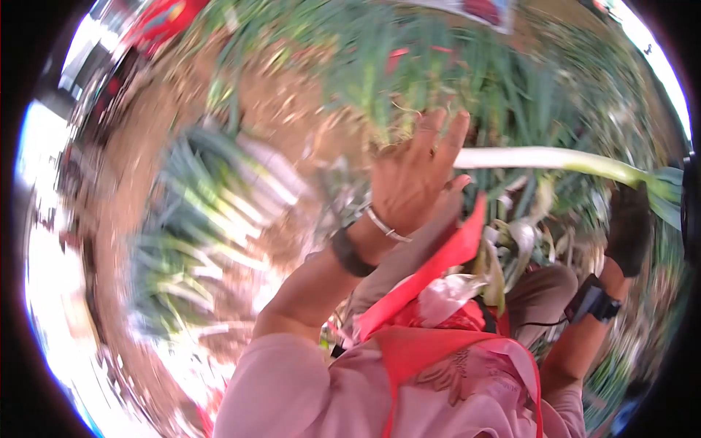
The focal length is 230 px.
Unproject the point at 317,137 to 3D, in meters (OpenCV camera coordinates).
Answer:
(-0.168, -0.311, 0.902)

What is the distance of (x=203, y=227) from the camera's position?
862 mm

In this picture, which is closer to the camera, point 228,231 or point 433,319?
point 433,319

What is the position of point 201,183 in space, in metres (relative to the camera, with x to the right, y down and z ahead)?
(-0.703, -0.125, 0.835)

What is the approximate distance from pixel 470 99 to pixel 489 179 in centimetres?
34.9

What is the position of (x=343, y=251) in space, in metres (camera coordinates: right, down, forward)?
(-0.015, 0.045, 0.250)

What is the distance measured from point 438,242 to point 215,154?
1.099 meters

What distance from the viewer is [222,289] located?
32.64 inches

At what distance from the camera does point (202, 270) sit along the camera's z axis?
84.4cm

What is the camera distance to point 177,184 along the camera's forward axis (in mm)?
873

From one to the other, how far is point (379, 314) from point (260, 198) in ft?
2.405

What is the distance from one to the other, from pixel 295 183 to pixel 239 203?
0.256 meters

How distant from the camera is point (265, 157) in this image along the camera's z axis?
37.87 inches

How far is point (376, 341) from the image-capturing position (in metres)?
0.253

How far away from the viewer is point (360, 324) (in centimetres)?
39.0

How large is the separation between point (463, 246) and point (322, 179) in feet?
2.222

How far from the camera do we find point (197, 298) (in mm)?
810

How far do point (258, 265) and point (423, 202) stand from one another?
80.0 cm

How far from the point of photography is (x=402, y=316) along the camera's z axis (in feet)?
1.153
